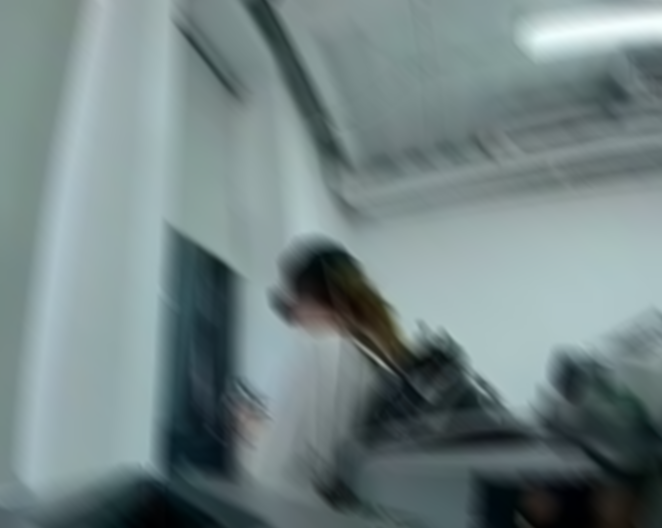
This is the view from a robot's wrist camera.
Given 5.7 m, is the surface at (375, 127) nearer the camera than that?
yes

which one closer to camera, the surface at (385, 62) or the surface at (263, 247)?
the surface at (263, 247)

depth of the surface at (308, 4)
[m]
1.54 m

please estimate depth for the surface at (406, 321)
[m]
2.71 m

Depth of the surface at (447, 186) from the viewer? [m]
2.61 m

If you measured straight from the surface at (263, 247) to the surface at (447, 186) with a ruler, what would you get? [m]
1.66 m

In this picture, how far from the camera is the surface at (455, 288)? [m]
2.72 m

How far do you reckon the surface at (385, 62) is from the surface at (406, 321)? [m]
1.55 m

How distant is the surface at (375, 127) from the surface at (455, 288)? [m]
1.13 m

